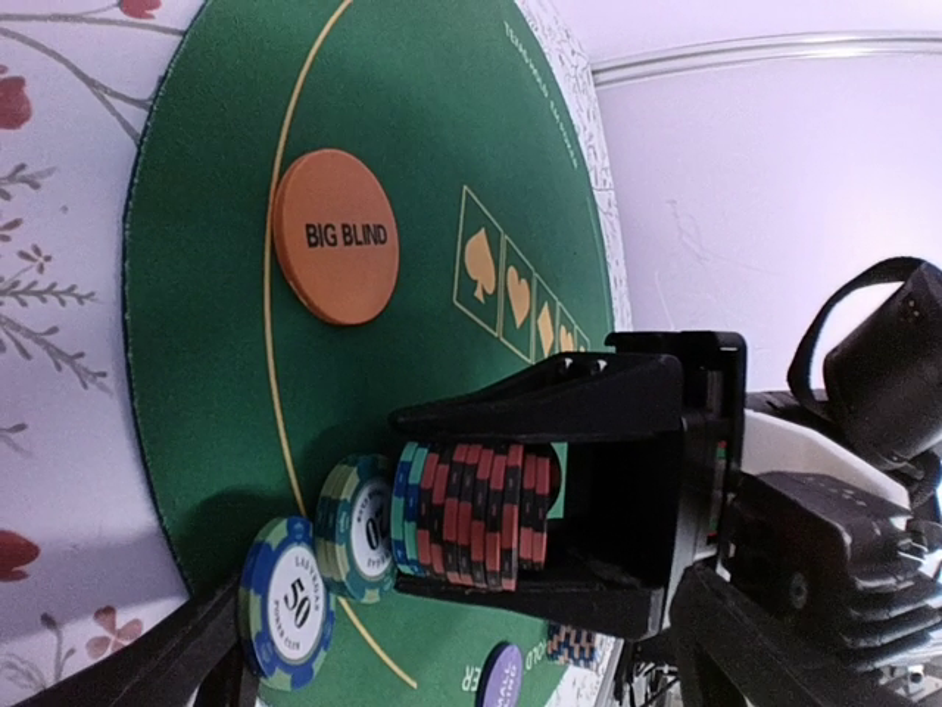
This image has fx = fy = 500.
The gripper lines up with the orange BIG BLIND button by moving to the left.
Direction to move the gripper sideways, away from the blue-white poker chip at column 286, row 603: right.
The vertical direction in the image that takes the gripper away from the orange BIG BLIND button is down.
